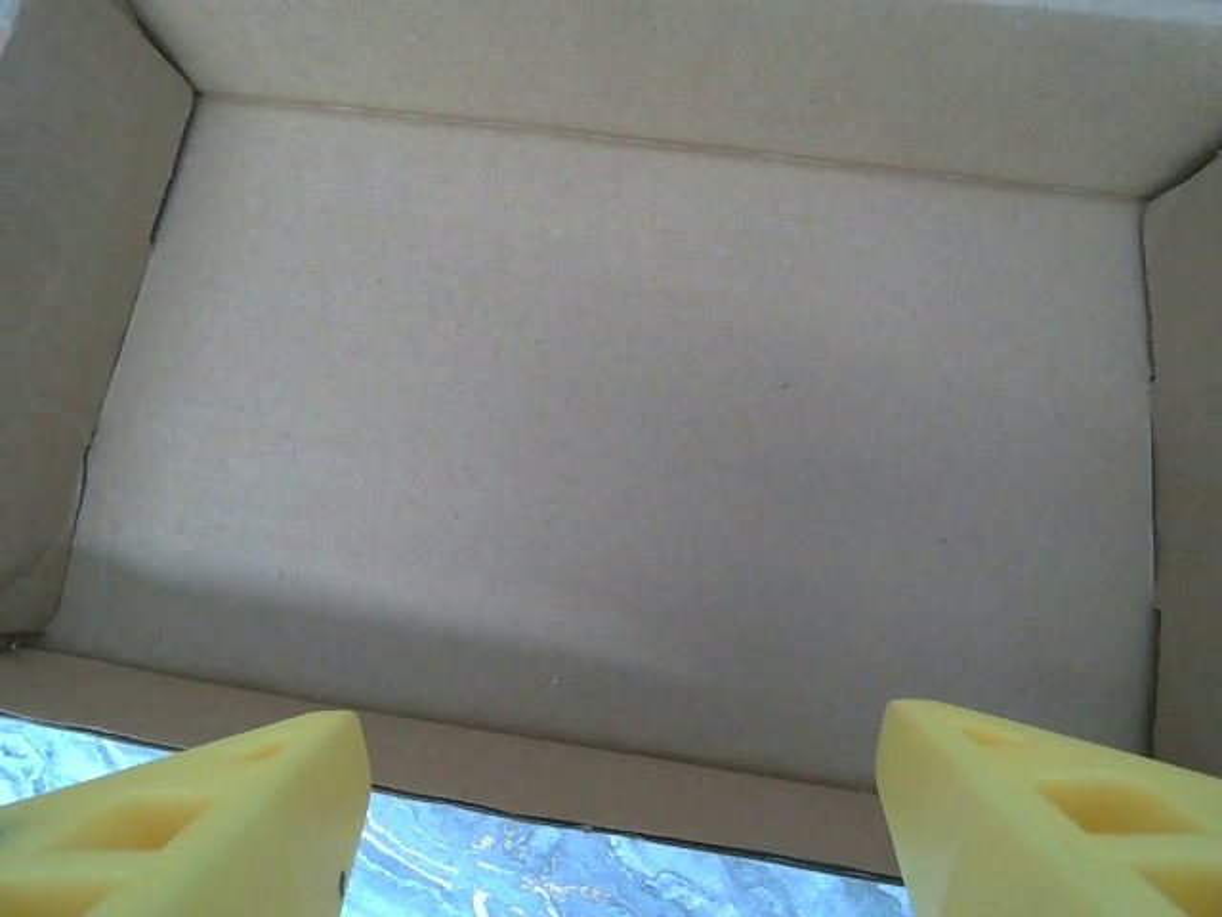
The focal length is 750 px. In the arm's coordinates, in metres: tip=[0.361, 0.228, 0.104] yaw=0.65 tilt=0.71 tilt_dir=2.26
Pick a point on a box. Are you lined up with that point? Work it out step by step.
Box: at (604, 392)
Spot straight below the gripper: (634, 704)
Error right in the image: about -0.005 m
Error up in the image: about 0.078 m
Image right, in the arm's axes = (cos(yaw), sin(yaw)) = (cos(0.65), sin(0.65)) = (0.796, 0.605)
Image up, in the arm's axes = (-sin(yaw), cos(yaw)) = (-0.605, 0.796)
Move = error right * image right + error up * image up = -0.005 * (0.796, 0.605) + 0.078 * (-0.605, 0.796) = (-0.051, 0.059) m
Goal = tip + move = (0.361, 0.228) + (-0.051, 0.059) = (0.310, 0.287) m
Distance to move = sqrt((-0.051)^2 + 0.059^2) = 0.078 m
Lined up (within 0.02 m)? 0.078 >= 0.02, so no
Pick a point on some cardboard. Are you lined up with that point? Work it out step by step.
Cardboard: at (96, 106)
Spot straight below the gripper: (634, 704)
Error right in the image: about -0.128 m
Error up in the image: about 0.145 m
Image right, in the arm's axes = (cos(yaw), sin(yaw)) = (cos(0.65), sin(0.65)) = (0.796, 0.605)
Image up, in the arm's axes = (-sin(yaw), cos(yaw)) = (-0.605, 0.796)
Move = error right * image right + error up * image up = -0.128 * (0.796, 0.605) + 0.145 * (-0.605, 0.796) = (-0.190, 0.038) m
Goal = tip + move = (0.361, 0.228) + (-0.190, 0.038) = (0.171, 0.266) m
Distance to move = sqrt((-0.190)^2 + 0.038^2) = 0.194 m
Lined up (within 0.02 m)? 0.194 >= 0.02, so no
